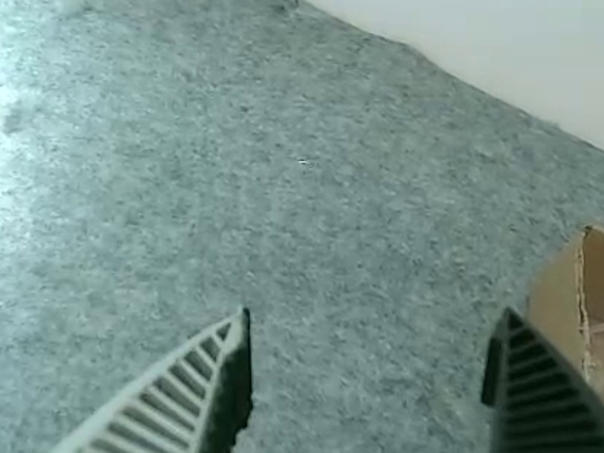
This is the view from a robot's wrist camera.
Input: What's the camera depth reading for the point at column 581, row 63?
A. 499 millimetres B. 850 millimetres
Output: A. 499 millimetres
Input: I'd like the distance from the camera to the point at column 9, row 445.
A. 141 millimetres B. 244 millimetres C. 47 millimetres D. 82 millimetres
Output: B. 244 millimetres
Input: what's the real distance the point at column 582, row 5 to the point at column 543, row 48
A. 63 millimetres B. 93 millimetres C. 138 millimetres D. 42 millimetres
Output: D. 42 millimetres
